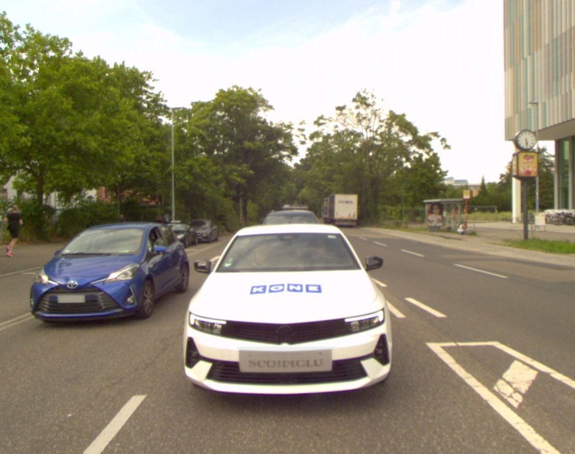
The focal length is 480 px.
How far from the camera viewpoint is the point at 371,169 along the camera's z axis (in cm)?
5805

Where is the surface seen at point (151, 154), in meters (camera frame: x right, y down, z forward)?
(-10.33, -5.55, 36.47)

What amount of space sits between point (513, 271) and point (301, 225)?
616 cm

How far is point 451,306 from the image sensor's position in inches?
334

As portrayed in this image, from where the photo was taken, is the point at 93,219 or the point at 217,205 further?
the point at 217,205

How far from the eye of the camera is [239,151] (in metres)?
50.0

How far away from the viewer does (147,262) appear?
25.7 ft

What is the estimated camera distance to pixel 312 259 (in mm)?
5828

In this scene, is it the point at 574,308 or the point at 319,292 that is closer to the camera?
the point at 319,292

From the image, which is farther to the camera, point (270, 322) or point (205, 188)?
point (205, 188)

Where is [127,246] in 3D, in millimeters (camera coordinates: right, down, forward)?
(-3305, 395, 9898)

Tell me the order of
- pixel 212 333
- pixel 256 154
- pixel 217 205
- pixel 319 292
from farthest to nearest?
1. pixel 256 154
2. pixel 217 205
3. pixel 319 292
4. pixel 212 333

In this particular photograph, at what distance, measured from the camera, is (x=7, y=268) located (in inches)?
594

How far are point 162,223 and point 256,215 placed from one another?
2743 centimetres

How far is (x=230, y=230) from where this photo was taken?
1714 inches

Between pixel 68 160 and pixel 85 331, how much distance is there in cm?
1834

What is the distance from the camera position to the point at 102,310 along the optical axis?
675 cm

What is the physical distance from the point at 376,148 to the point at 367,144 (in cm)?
199

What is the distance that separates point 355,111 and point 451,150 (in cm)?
1201

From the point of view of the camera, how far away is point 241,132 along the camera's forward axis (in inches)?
2048

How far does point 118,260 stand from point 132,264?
41cm

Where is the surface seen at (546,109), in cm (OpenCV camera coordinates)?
(2138, -972, 3924)

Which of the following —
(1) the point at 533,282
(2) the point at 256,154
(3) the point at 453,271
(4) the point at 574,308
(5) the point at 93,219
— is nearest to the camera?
(4) the point at 574,308
